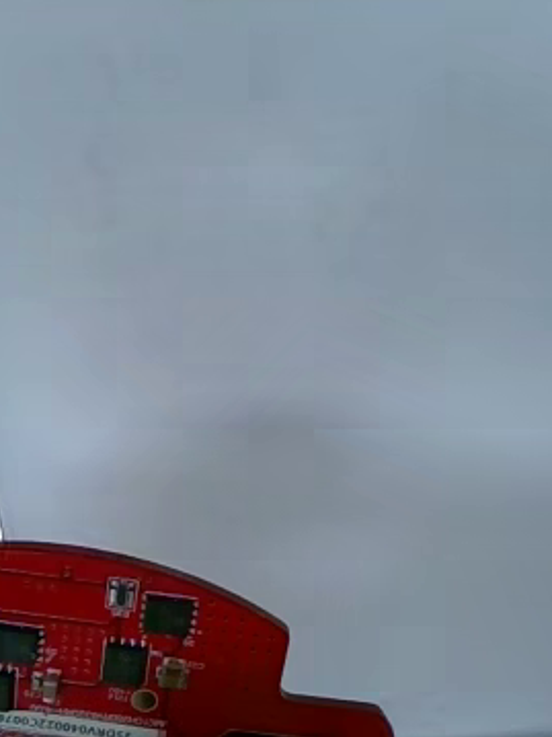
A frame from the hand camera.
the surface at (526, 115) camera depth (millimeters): 151
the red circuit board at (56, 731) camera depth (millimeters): 102
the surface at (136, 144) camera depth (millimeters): 149
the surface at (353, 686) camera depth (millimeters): 199
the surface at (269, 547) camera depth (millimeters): 182
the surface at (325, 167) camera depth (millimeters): 152
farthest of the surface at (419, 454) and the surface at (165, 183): surface at (419, 454)
